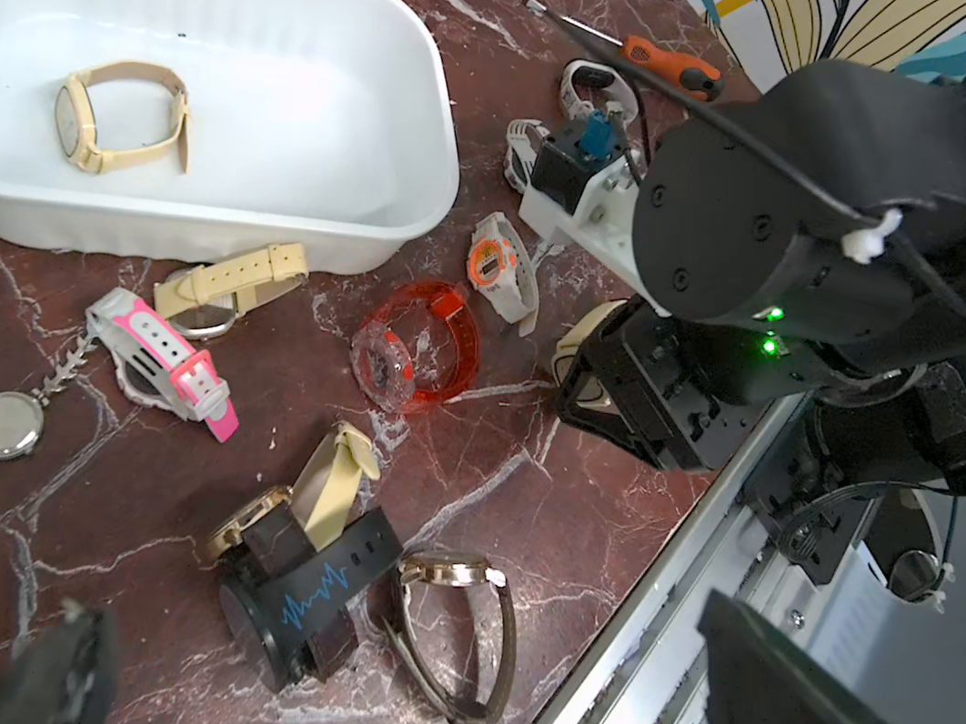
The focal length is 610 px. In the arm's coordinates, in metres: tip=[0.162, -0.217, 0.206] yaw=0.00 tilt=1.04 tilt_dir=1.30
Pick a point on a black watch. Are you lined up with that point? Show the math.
Black watch: at (310, 588)
Spot straight below the gripper: (210, 639)
Error right in the image ~ 0.024 m
Error up in the image ~ 0.015 m
Image right, in the arm's axes = (cos(yaw), sin(yaw)) = (cos(0.00), sin(0.00)) = (1.000, 0.000)
Image up, in the arm's axes = (-sin(yaw), cos(yaw)) = (0.000, 1.000)
Move = error right * image right + error up * image up = 0.024 * (1.000, 0.000) + 0.015 * (0.000, 1.000) = (0.024, 0.015) m
New position = tip + move = (0.162, -0.217) + (0.024, 0.015) = (0.186, -0.202) m
Length of the move = sqrt(0.024**2 + 0.015**2) = 0.028 m
Lined up (within 0.02 m)? 0.028 >= 0.02, so no
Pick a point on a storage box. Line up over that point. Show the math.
Storage box: at (292, 116)
Spot straight below the gripper: (210, 639)
Error right in the image ~ 0.008 m
Error up in the image ~ 0.265 m
Image right, in the arm's axes = (cos(yaw), sin(yaw)) = (cos(0.00), sin(0.00)) = (1.000, 0.000)
Image up, in the arm's axes = (-sin(yaw), cos(yaw)) = (0.000, 1.000)
Move = error right * image right + error up * image up = 0.008 * (1.000, 0.000) + 0.265 * (0.000, 1.000) = (0.008, 0.265) m
New position = tip + move = (0.162, -0.217) + (0.008, 0.265) = (0.170, 0.048) m
Length of the move = sqrt(0.008**2 + 0.265**2) = 0.265 m
Lined up before moving (within 0.02 m)? 0.265 >= 0.02, so no
